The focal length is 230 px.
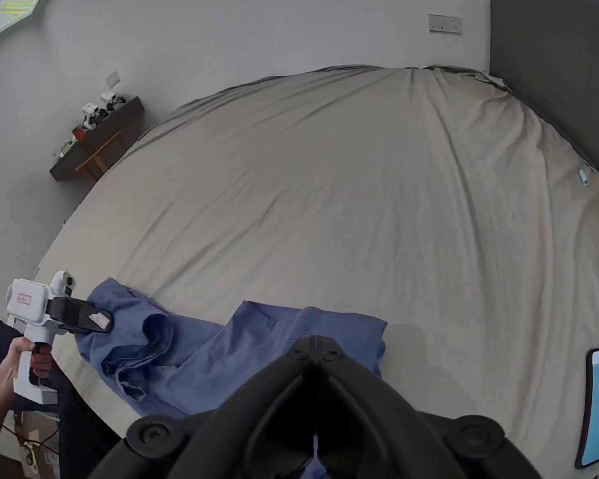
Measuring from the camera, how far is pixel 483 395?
0.485ft

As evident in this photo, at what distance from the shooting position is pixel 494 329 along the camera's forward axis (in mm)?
184

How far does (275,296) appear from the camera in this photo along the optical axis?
284 millimetres

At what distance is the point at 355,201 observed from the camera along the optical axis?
1.166 feet

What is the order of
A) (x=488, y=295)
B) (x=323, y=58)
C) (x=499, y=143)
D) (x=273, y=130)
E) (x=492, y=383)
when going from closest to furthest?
1. (x=492, y=383)
2. (x=488, y=295)
3. (x=499, y=143)
4. (x=273, y=130)
5. (x=323, y=58)

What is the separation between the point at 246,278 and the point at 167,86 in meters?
1.665

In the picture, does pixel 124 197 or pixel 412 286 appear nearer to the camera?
pixel 412 286

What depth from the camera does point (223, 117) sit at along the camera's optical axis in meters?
0.818

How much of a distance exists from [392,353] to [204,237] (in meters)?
0.337

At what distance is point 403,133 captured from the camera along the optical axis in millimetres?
461

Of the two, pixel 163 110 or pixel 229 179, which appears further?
pixel 163 110

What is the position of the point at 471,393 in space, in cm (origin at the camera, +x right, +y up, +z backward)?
(16.8, -15.4, -15.4)

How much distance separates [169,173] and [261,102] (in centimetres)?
47.1

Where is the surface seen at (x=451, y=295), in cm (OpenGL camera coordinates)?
(17.3, -6.5, -22.6)

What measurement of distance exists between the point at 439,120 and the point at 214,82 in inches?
52.11

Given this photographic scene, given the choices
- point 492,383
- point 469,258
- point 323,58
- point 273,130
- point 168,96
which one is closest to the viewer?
point 492,383

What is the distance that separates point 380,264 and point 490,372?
0.185 metres

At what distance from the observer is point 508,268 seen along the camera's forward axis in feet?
0.718

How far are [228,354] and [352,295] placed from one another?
0.167 m

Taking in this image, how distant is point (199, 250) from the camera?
0.370 metres

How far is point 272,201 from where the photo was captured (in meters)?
0.401

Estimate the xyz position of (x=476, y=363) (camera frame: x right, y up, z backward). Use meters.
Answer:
(0.181, -0.129, -0.171)

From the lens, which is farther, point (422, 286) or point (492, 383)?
point (422, 286)
